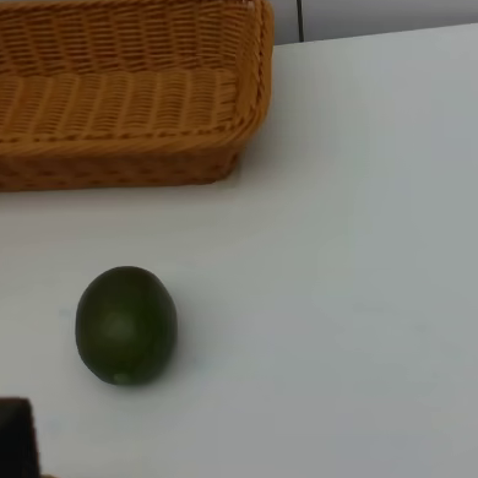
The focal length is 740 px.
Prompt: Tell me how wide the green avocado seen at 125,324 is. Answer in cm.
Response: ~5.7cm

